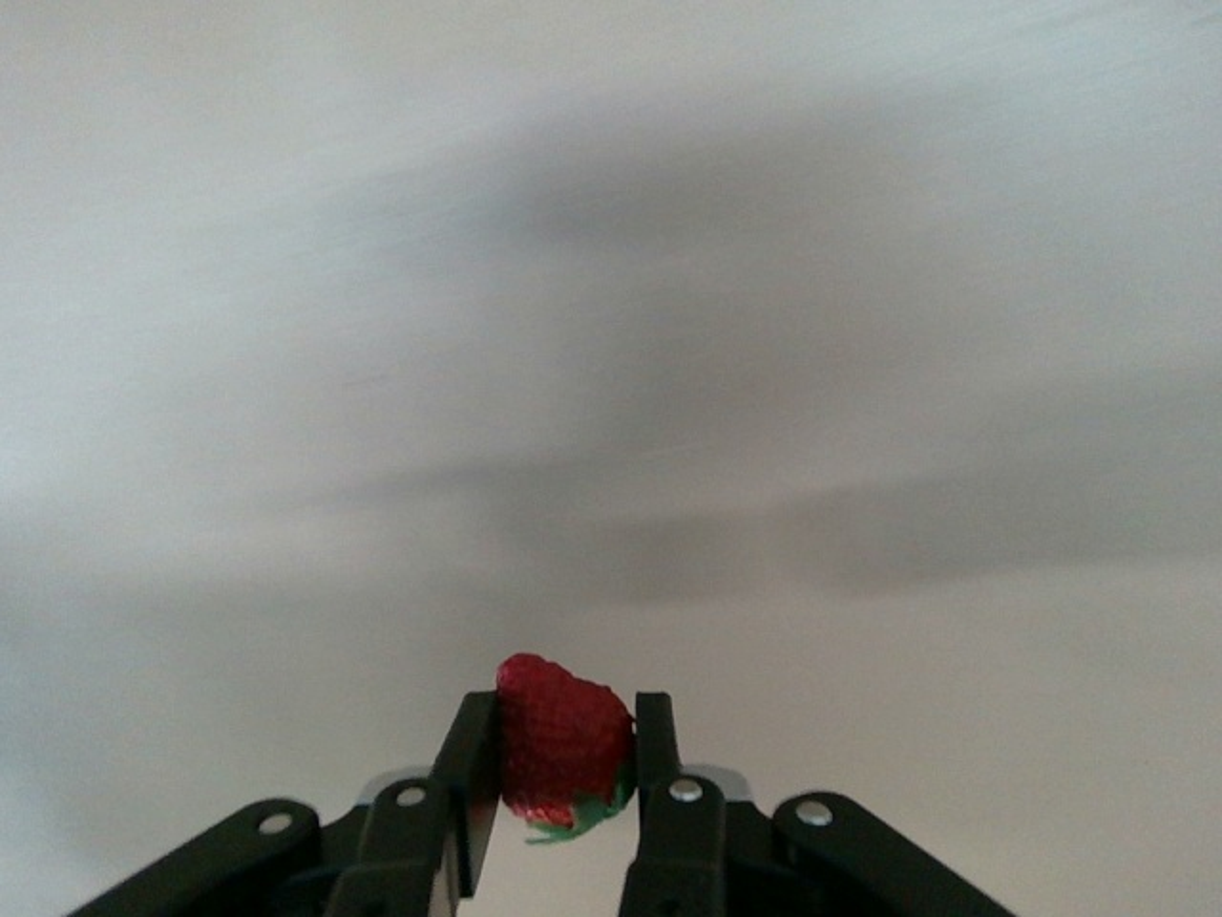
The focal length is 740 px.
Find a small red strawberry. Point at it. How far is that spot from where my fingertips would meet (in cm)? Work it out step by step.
Where the fingertips would meet: at (567, 730), depth ≈ 16.4 cm
Small red strawberry: at (566, 726), depth ≈ 14.2 cm
Forward = object depth − fingertip depth = 14.2 − 16.4 = -2.2 cm
Right of the fingertips ≈ 0.1 cm
Down from the fingertips ≈ -0.9 cm
Straight-line distance = √(forward² + right² + down²) = √((-2.2)² + 0.1² + (-0.9)²) = 2.4 cm
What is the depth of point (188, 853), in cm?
10.2
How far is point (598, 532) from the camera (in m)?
0.251
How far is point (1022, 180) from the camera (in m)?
0.175
